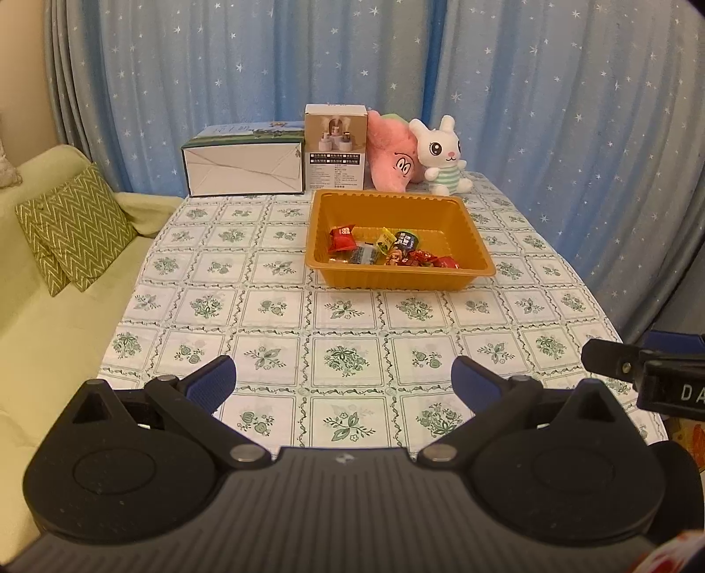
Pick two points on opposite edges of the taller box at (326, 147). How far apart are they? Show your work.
Actual size ≈ 12.6 cm
Edges: (305, 147), (365, 147)
Apparent size = 365 - 305 = 60 px
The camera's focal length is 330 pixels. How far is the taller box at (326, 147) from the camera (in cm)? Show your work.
Distance from the camera = focal length * actual size / apparent size = 330 * 12.6 / 60 = 69.3 cm
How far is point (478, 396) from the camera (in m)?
0.108
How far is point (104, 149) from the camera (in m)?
1.046
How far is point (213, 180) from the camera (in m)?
0.661
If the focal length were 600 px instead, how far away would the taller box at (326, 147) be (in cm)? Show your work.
Distance from the camera = focal length * actual size / apparent size = 600 * 12.6 / 60 = 126.0 cm
